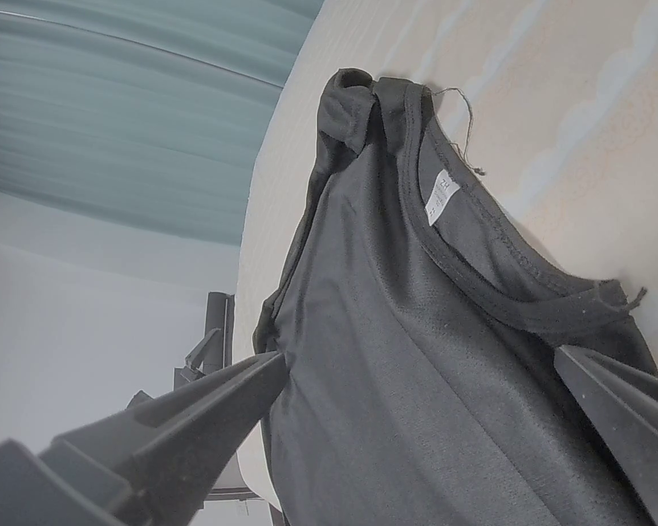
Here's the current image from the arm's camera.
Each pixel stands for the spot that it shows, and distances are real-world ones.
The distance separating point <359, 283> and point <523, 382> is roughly 15.7 cm.
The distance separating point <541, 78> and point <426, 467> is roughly 21.6 cm.
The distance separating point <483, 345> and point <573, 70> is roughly 13.3 cm.
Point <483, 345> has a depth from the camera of 11.6 cm.
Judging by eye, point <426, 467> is 14.6 cm from the camera.
